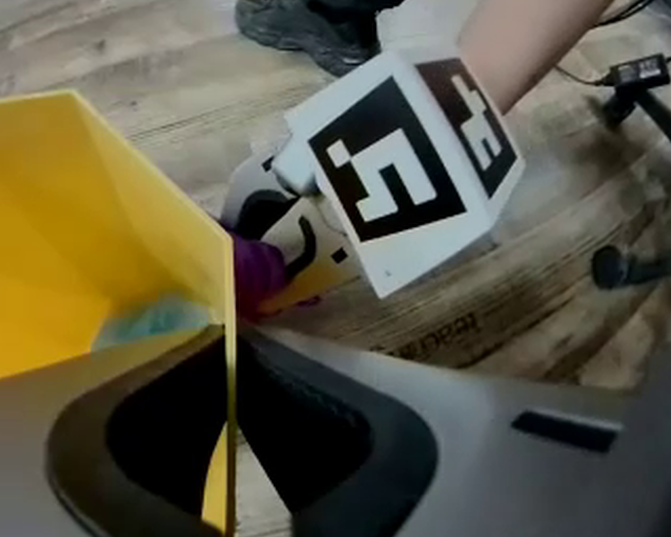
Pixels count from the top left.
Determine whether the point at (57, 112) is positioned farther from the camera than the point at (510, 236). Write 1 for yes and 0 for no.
0
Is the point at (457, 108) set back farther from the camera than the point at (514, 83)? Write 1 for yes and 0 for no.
0
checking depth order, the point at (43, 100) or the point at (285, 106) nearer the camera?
the point at (43, 100)
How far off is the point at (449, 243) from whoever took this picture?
11.5 centimeters
